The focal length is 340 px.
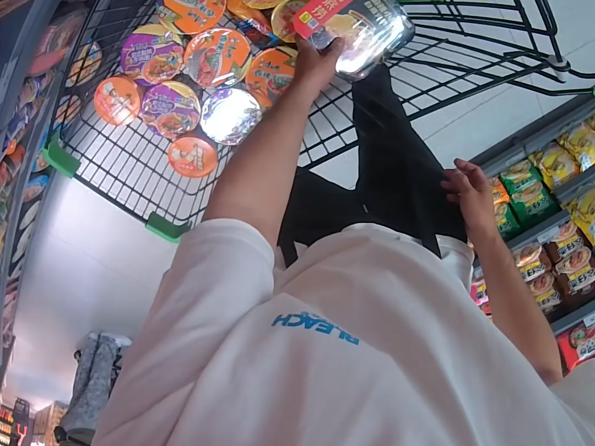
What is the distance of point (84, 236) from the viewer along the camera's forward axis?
173.1cm

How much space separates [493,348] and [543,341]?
19.9cm

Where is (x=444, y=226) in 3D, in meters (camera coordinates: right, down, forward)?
(0.251, 0.002, 0.547)

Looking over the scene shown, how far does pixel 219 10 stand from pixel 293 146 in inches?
13.84

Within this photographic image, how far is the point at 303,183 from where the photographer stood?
817mm

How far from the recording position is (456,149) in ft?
4.295

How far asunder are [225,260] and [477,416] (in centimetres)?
24.7

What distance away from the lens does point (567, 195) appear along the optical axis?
100.3cm

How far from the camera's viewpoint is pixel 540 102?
1.159m

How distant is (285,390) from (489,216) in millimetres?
438

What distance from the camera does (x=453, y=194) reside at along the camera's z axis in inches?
22.55

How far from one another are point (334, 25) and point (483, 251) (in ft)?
1.483

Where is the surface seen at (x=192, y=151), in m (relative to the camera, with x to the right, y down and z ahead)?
(-0.229, -0.159, 0.708)

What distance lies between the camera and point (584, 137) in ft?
3.176

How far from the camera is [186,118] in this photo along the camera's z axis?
2.194 ft

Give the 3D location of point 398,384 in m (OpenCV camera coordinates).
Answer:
(0.068, 0.108, 0.204)

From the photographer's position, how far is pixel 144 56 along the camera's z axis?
56.9 centimetres
